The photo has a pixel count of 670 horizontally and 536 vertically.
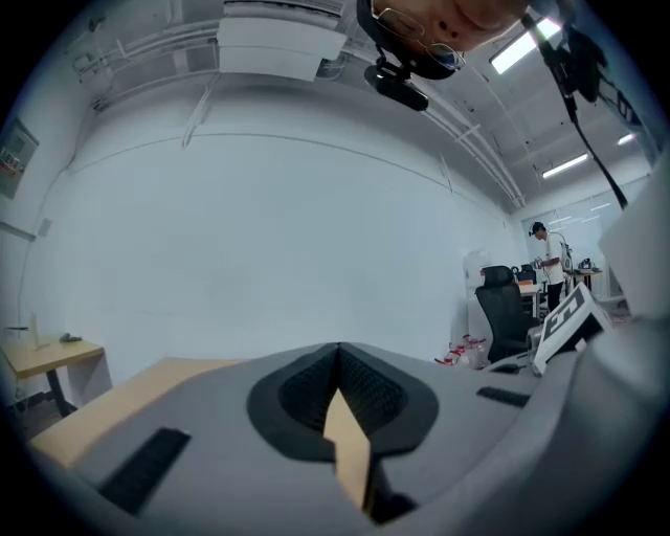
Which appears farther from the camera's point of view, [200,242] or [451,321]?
[451,321]

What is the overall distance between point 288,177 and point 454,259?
1.404 metres

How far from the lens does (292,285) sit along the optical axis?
0.726 meters

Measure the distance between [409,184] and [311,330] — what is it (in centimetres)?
119.7

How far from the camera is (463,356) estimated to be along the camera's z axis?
2.812 feet

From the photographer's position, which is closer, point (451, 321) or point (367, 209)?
point (367, 209)

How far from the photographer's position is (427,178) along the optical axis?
1.151 meters

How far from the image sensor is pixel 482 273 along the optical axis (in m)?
1.115

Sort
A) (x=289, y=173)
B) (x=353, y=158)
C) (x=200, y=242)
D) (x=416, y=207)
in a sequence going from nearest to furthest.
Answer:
(x=200, y=242)
(x=289, y=173)
(x=353, y=158)
(x=416, y=207)

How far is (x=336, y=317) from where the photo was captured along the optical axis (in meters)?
0.783

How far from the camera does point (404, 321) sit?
93.2cm

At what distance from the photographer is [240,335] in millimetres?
623

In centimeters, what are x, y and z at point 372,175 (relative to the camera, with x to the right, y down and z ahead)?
(23.7, -61.2, 93.5)

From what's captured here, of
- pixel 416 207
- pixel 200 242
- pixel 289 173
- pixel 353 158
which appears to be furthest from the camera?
pixel 416 207

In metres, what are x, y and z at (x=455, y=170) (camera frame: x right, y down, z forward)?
(1.375, -1.132, 1.383)

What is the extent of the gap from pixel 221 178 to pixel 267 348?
0.863 meters

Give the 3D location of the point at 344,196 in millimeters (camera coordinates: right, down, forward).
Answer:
(51, -414, 855)

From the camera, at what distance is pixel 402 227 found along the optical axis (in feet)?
3.225

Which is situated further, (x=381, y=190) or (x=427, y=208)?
(x=427, y=208)

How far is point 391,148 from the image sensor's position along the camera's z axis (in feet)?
3.400

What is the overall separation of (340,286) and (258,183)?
0.677 m

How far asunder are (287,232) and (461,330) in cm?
160.9

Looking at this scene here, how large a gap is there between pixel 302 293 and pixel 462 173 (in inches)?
87.57
